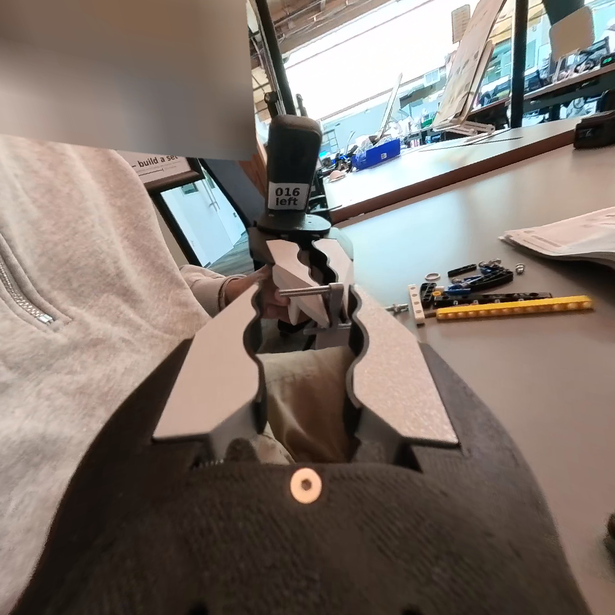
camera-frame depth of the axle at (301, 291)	154 mm
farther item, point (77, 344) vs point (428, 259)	point (428, 259)
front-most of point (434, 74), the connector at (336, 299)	the connector at (336, 299)
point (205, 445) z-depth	62 mm
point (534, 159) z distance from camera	605 mm
